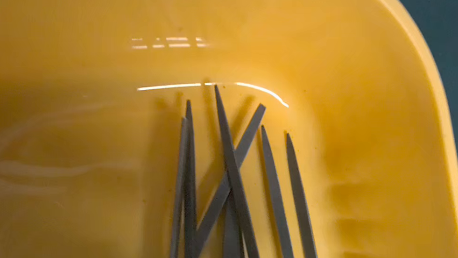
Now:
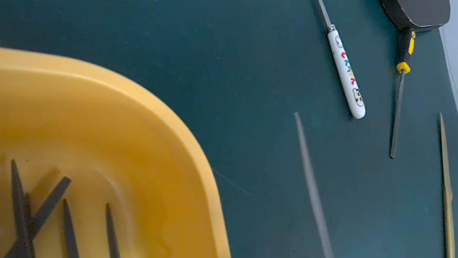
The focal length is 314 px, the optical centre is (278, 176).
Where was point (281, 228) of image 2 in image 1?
hidden
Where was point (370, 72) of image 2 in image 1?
out of view
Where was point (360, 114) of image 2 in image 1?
out of view
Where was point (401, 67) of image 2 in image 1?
out of view
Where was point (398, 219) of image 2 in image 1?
out of view
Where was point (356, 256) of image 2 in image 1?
out of view
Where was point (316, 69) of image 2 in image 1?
out of view
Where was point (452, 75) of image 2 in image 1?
out of view
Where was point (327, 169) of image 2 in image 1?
out of view
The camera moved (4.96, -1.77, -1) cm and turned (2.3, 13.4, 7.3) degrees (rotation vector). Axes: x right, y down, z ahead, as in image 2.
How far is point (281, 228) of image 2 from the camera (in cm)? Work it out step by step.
Match in image 1: hidden, so can't triangulate
Depth ≈ 22.5 cm
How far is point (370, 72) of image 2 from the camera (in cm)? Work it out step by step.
Match in image 1: out of view, so can't triangulate
Depth ≈ 34.4 cm
